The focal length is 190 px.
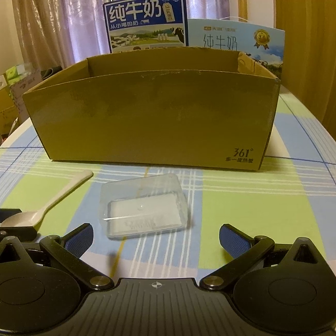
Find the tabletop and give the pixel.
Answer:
(247,206)

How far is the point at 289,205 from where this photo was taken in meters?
0.20

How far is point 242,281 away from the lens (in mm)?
53

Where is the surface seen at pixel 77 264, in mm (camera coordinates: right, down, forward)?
(-35, 37, 63)

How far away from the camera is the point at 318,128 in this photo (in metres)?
0.35

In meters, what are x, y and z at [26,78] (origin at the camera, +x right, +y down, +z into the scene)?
(-0.909, -0.606, 0.915)

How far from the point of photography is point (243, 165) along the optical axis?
0.25 m

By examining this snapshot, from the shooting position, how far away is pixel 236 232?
11.1cm

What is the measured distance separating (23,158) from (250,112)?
1.314 feet

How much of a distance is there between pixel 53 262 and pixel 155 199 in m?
0.16

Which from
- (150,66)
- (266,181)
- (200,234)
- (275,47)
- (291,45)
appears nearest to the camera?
(200,234)

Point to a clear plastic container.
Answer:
(144, 206)

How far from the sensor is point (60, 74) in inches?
11.22

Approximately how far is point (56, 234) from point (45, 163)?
0.16 meters

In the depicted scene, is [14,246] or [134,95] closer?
[14,246]

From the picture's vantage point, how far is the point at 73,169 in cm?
27.5

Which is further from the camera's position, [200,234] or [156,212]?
[156,212]

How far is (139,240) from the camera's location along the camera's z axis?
182 millimetres

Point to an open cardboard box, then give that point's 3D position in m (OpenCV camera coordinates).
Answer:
(151, 119), at (-0.018, -0.057, 0.219)

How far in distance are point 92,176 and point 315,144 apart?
1.333ft
